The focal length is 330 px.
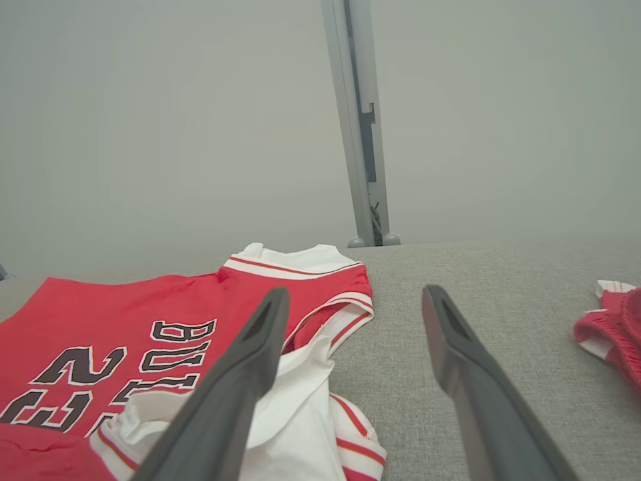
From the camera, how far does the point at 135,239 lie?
816mm

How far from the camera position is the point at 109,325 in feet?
1.071

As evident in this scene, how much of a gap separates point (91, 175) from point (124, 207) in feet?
0.293

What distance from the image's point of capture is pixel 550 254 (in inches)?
12.64

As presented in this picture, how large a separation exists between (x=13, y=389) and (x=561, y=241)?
21.10 inches

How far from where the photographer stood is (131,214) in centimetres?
79.0

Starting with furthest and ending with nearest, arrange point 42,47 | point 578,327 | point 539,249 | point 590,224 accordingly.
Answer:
1. point 42,47
2. point 590,224
3. point 539,249
4. point 578,327

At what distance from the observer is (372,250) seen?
0.398 metres

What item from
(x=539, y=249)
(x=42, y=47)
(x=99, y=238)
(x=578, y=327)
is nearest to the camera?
(x=578, y=327)

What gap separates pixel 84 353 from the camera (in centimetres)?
29.4

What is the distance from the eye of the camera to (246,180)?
2.317 ft

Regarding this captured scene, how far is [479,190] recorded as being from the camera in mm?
624

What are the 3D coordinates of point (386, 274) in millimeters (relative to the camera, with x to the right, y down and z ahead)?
(68, 35, 337)

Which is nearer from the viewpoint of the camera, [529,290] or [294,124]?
[529,290]

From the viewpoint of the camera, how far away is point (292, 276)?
1.105ft

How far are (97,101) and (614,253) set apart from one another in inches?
34.27

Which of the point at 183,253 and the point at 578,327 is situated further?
the point at 183,253

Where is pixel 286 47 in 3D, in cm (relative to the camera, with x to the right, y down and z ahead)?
(-5.6, -32.7, 59.0)

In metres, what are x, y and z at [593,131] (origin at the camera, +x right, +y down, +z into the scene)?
(0.471, -0.191, 0.533)

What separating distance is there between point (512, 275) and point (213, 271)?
34.0cm

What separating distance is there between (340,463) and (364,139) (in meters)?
0.575

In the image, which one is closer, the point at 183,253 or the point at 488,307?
the point at 488,307

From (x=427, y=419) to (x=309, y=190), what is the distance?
559 millimetres
